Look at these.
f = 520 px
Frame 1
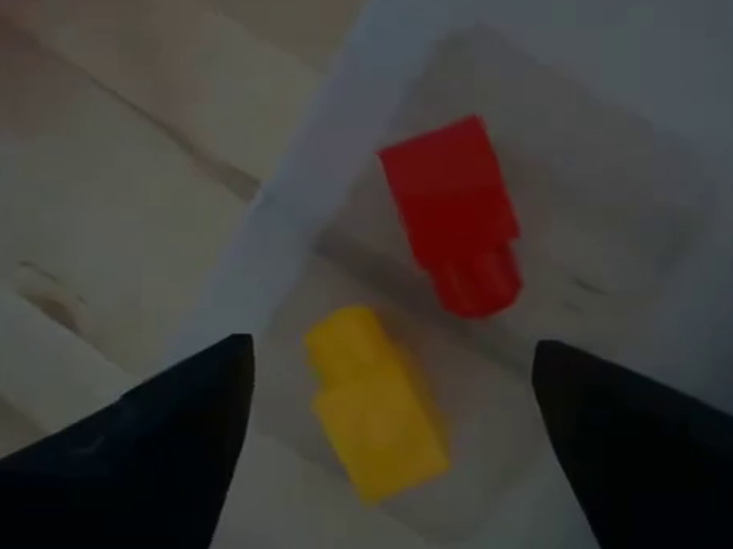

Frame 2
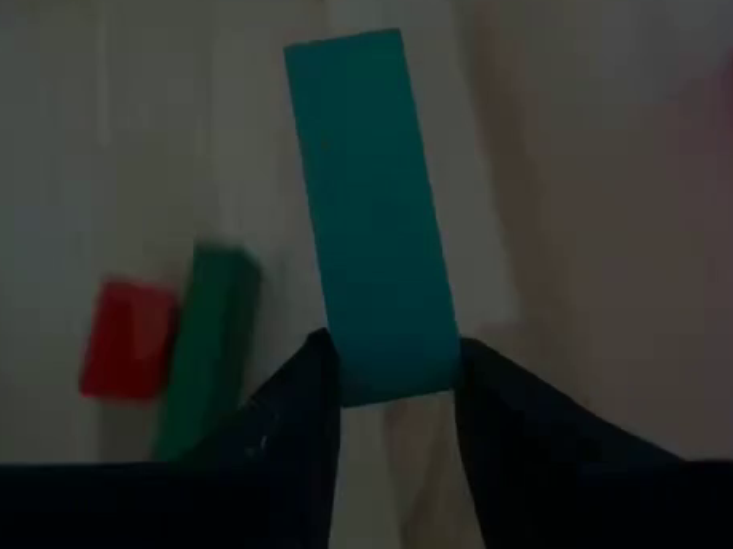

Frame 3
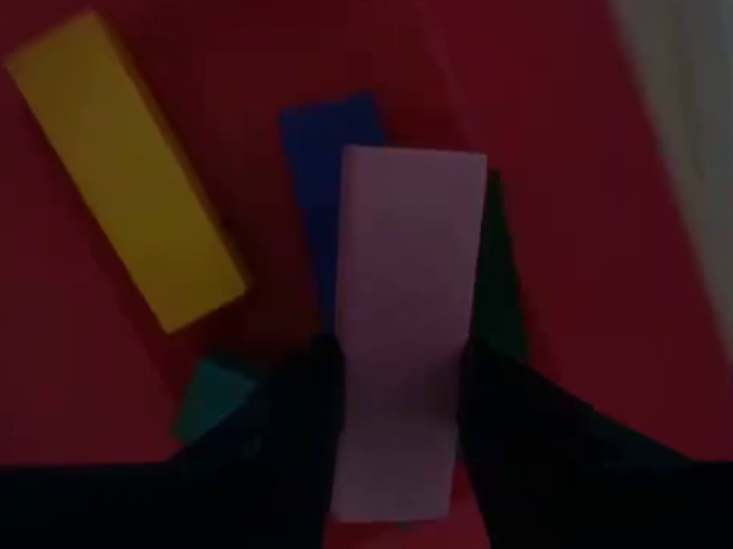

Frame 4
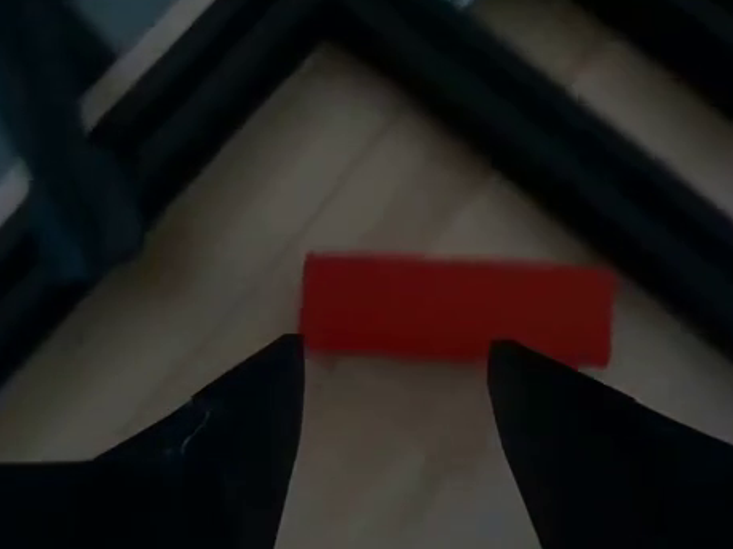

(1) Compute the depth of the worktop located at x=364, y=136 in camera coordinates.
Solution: 146 mm.
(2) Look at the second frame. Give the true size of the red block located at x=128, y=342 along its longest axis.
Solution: 33 mm.
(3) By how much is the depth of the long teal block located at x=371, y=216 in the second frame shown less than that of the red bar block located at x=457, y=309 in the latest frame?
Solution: 25 mm.
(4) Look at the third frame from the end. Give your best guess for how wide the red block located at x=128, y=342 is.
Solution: 22 mm.
